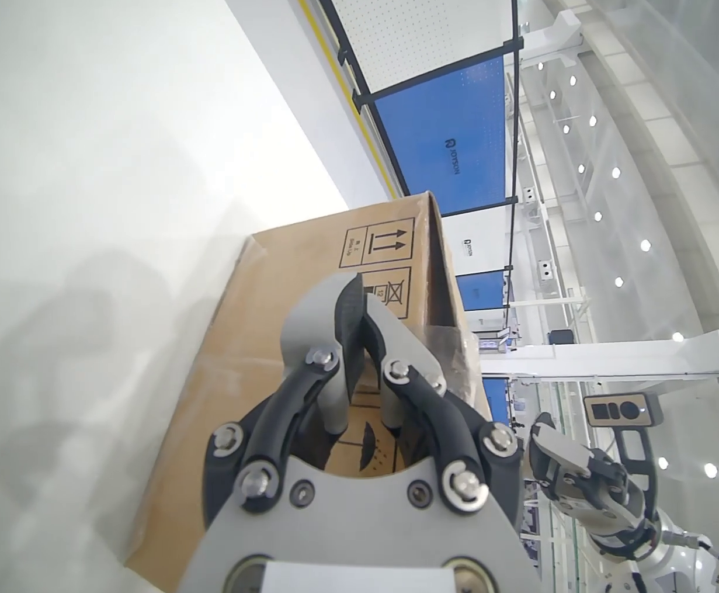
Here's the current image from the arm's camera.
Query: In this picture, how far from the camera is the point at (576, 200)? (in metres) Leave out the unit.
Result: 6.47
Query: In this picture, how far from the camera is the point at (601, 184)? (in metres) Leave out the unit.
Result: 6.23
Query: In this picture, how far from the camera is the point at (582, 17)? (in metres) Leave out the unit.
Result: 5.56
Query: In this picture, how far from the camera is the point at (319, 50)? (in metres) Leave out the unit.
Result: 1.66
Query: In this picture, how far from the camera is the point at (495, 24)? (in metres) Leave out the unit.
Result: 1.59
Query: In this picture, how far from the camera is the point at (529, 374)? (in metres) Leave out the unit.
Result: 6.69
